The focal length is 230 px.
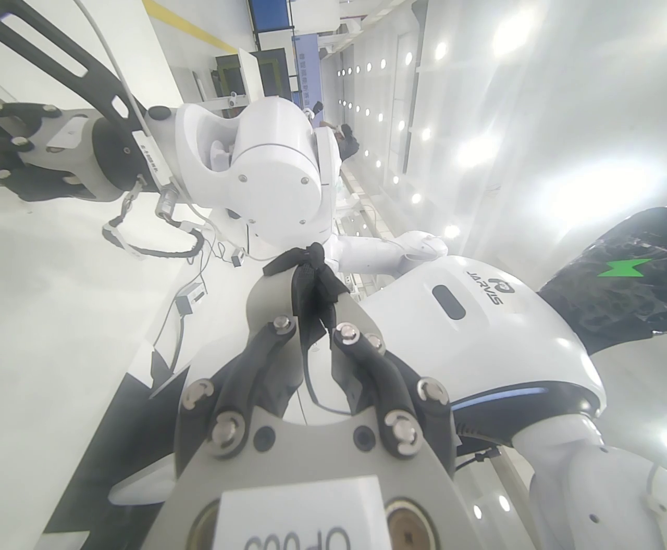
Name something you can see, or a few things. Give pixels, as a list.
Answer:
- thin black strap [307,374]

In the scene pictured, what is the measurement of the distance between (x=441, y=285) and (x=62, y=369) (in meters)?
0.50

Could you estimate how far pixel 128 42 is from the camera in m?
0.43

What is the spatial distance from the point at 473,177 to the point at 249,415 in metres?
5.31

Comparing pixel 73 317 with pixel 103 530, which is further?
pixel 103 530

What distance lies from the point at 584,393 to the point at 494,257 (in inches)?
186.79

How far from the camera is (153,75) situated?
49.2cm

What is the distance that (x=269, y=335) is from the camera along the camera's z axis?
0.09m

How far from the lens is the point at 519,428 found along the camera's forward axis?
0.30m

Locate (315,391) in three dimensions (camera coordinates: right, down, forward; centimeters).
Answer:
(-0.8, 17.8, 34.7)

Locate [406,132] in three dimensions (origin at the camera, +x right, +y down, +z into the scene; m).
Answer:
(2.074, -3.423, 5.639)

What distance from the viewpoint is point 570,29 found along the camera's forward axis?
282.9 centimetres

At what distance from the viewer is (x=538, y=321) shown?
312mm

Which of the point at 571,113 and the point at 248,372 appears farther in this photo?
the point at 571,113

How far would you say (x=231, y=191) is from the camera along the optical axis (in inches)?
7.02

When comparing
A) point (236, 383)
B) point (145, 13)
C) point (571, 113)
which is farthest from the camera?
point (571, 113)

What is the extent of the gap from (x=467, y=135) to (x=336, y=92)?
4113mm

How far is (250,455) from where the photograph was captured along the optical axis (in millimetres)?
57
